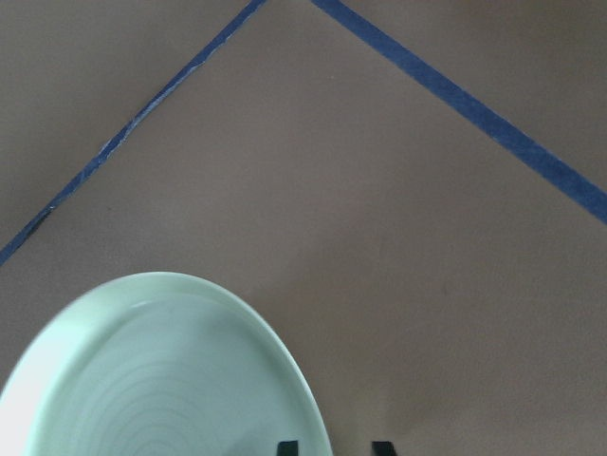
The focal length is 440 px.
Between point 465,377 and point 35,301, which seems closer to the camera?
point 465,377

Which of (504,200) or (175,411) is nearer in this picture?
(504,200)

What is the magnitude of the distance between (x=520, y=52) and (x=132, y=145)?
0.212 metres

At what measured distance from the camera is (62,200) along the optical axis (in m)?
0.271

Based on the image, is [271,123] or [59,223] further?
[59,223]

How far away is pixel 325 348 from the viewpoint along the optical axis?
0.637 ft

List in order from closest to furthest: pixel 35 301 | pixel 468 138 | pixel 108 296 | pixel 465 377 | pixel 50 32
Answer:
pixel 465 377
pixel 468 138
pixel 108 296
pixel 35 301
pixel 50 32

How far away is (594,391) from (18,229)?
316 mm

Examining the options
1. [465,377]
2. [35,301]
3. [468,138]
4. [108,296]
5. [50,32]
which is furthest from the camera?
[50,32]

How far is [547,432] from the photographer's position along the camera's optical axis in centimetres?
16.0

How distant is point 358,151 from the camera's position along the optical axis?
21.1 centimetres

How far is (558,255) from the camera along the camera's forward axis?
172mm

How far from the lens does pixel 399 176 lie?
0.660ft

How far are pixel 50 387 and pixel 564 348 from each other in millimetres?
239

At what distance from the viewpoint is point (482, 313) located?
177mm

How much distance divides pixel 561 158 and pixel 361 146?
0.278 ft

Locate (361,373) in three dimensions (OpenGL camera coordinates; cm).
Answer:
(2.5, -6.1, -18.7)

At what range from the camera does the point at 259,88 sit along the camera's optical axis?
24.0cm

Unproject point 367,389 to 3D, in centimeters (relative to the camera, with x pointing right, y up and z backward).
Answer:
(2.7, -6.7, -18.4)

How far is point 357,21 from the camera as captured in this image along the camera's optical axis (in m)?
0.231

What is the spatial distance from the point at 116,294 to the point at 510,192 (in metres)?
0.190

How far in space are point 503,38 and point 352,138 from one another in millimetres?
82

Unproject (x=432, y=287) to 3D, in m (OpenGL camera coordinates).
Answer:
(0.054, -0.024, -0.186)
